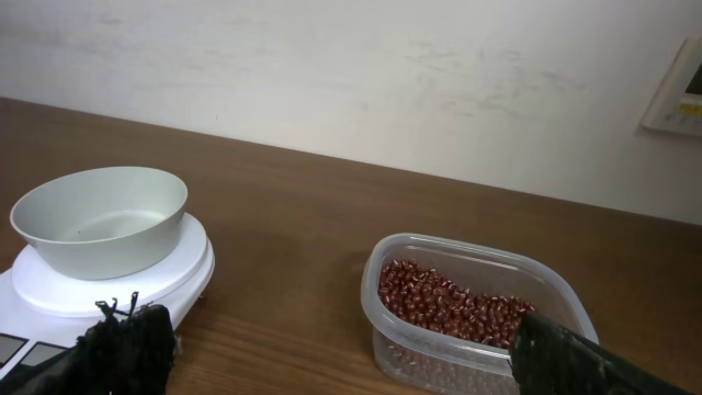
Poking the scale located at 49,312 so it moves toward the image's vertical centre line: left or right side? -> Left.
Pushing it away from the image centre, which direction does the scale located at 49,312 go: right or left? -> Left.
